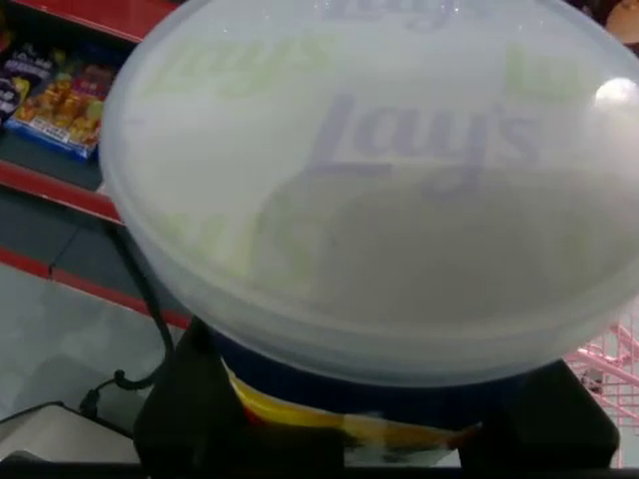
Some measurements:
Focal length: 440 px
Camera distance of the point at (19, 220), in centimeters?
110.6 cm
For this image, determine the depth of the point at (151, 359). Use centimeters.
109.3 cm
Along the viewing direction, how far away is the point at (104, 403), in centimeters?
103.8 cm
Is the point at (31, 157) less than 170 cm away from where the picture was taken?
yep
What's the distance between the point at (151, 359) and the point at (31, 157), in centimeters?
56.8 cm
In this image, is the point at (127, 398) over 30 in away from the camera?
yep
